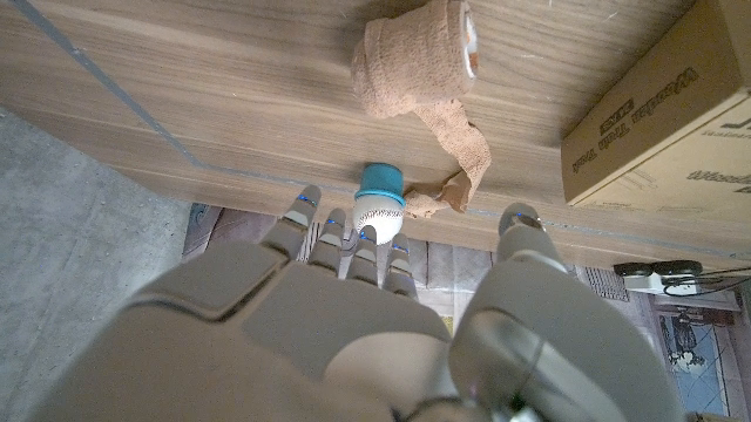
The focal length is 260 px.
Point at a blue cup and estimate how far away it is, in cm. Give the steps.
Position in the image: (381, 182)
Edges: (362, 179), (402, 185)
Apparent span = sqrt((402 - 362)**2 + (185 - 179)**2) = 40 px
Actual span ~ 5.7 cm
Distance from the camera = focal length * actual span / apparent span = 260 * 5.7 / 40 = 37.0 cm
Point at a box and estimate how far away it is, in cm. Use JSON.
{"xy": [655, 151], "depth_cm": 17.4}
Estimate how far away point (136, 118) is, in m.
0.34
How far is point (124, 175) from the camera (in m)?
0.55
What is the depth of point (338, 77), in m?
0.23
